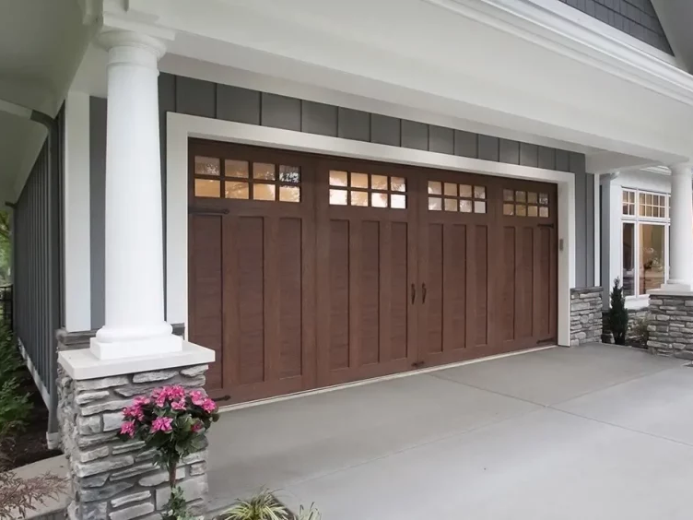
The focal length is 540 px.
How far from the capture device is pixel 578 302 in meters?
7.39

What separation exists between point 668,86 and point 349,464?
13.7 feet

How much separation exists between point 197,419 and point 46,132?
354cm

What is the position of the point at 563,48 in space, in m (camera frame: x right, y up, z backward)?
(1.57, 1.54, -3.82)

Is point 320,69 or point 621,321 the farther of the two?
point 621,321

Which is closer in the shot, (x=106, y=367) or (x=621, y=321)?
(x=106, y=367)

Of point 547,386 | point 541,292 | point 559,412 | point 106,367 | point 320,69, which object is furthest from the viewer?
point 541,292

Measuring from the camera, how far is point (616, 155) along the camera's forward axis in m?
7.07

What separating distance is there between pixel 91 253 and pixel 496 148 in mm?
4589

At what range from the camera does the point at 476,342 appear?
21.4 feet

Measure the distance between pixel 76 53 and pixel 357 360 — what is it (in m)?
3.53

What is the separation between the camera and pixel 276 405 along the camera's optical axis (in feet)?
15.9

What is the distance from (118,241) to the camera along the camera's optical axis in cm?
280

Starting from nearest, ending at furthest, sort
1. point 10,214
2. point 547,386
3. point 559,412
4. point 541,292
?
point 559,412
point 547,386
point 541,292
point 10,214

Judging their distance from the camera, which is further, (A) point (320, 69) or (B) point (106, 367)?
(A) point (320, 69)

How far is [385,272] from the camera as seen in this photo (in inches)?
225

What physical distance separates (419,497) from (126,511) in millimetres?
1470

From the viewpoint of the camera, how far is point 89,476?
8.49ft

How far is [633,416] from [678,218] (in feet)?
11.5

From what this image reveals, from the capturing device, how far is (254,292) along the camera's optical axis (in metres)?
4.90

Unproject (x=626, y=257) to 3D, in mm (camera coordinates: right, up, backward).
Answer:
(4645, 39, -8646)

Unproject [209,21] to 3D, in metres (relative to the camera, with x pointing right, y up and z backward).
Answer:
(-0.73, 1.29, -3.01)

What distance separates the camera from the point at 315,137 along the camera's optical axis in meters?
5.01
